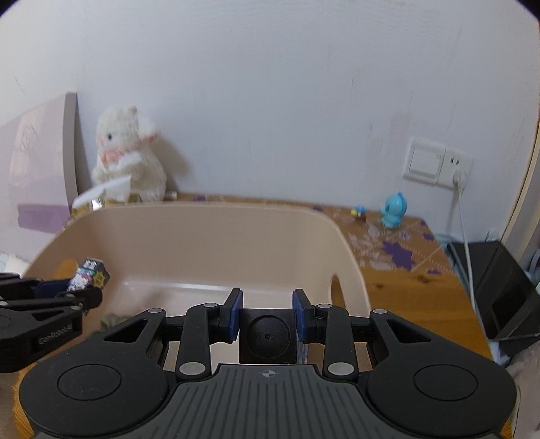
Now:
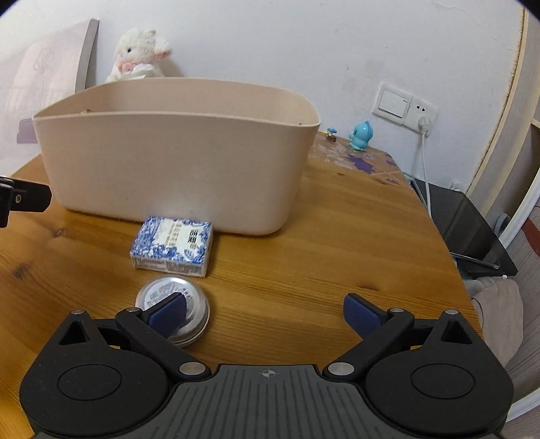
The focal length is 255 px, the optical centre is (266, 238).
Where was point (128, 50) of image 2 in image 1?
[109, 136]
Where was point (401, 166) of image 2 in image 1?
[436, 230]
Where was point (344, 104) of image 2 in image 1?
[371, 172]
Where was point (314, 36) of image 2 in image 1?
[327, 92]
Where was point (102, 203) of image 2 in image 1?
hidden
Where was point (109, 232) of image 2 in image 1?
hidden
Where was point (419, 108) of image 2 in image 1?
[453, 161]
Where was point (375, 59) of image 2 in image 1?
[402, 111]
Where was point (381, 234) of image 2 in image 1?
hidden
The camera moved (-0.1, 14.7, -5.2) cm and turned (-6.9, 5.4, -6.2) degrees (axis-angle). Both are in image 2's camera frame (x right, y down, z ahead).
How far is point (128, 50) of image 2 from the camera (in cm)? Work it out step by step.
Match in image 1: (109, 136)
Lens distortion: too large to triangulate
Depth by eye ≈ 37.9 cm
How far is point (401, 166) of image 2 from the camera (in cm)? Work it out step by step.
Match in image 1: (436, 230)
Lens distortion: too large to triangulate
Depth by eye ≈ 59.3 cm
